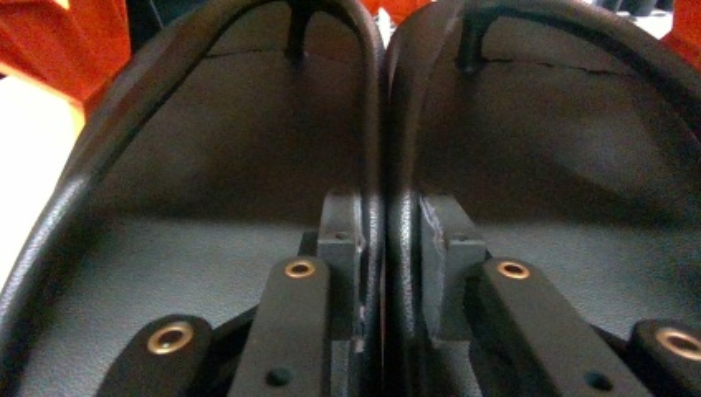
(1) distance from camera to the surface at (233, 164) in centimetres? Just the number.
Solution: 14.7
(2) Which is farther from the spot the photo was taken from, the surface at (539, 128) or the surface at (113, 321)?
Solution: surface at (539, 128)
(3) For this image, is the camera closer to the surface at (138, 313) or not, when compared with the surface at (695, 204)? (yes/no)
Solution: Yes.
(4) What's farther from the viewpoint: the surface at (511, 250) or the surface at (270, 169)?
Solution: surface at (270, 169)
(5) If you measured straight from the surface at (511, 250) to the surface at (270, 169) with a ruler, what would you get in centimetres? Just the number.
Solution: 9.5
(6) Find the distance between the surface at (113, 321) and the surface at (695, 204). [centimetres] Just the number.
Solution: 20.0
(7) Now find how far the surface at (138, 313) is from the surface at (539, 128). [centimetres] Just the number.
Solution: 17.4
